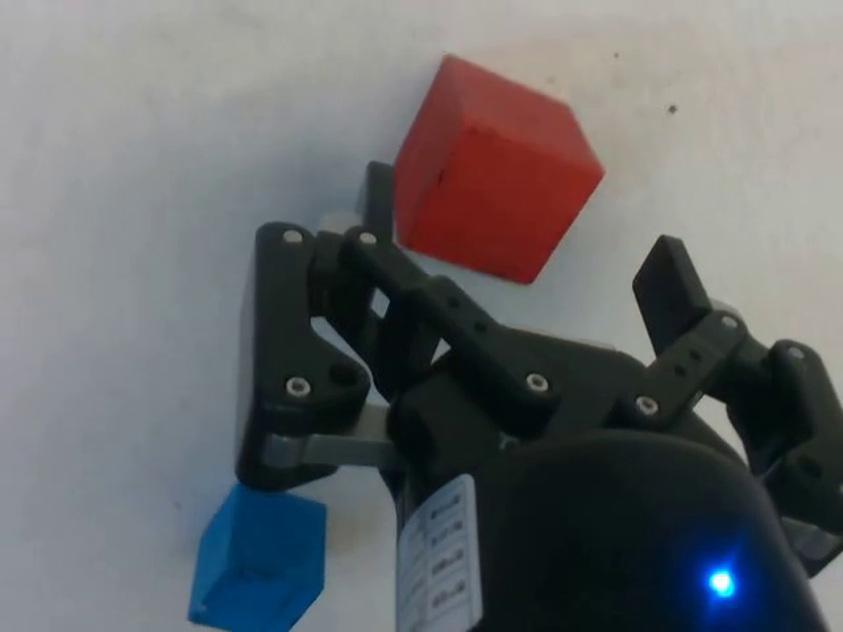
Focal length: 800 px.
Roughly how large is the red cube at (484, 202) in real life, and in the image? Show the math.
Actual size: about 6.8 cm
Edge pixels: (458, 265), (533, 87)
Apparent size = sqrt((533 - 458)^2 + (265 - 87)^2) = 193 px
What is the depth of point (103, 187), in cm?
29.1
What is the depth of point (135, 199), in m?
0.295
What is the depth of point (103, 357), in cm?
34.1
